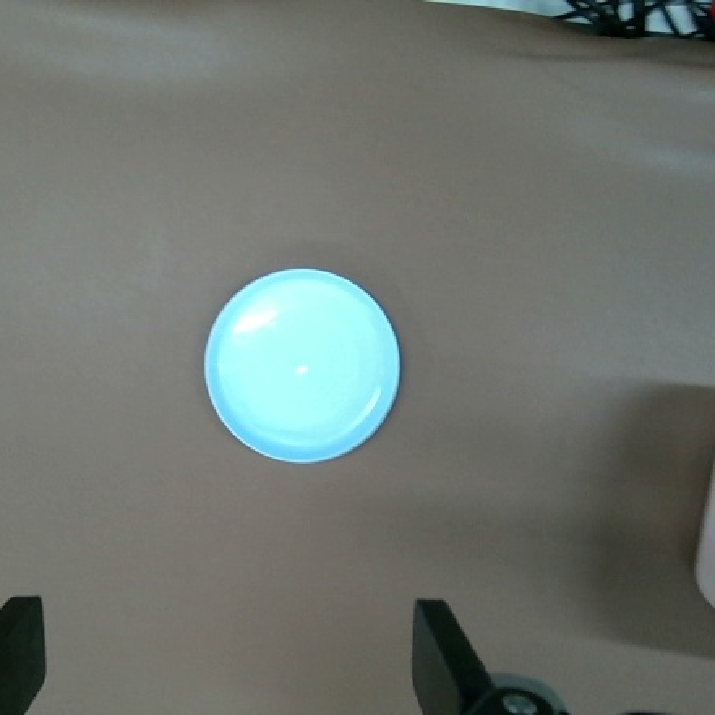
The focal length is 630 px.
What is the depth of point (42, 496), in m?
0.653
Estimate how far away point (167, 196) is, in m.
0.622
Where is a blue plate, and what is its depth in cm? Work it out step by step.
Position in the image: (303, 349)
Edges: (205, 366), (399, 366)
Size in the image = 399 − 205 = 194 px
Actual size ≈ 18.7 cm
Distance = focal length × actual size ÷ size in the image = 630 × 18.7 ÷ 194 = 60.7 cm
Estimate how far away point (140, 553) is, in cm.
64.8
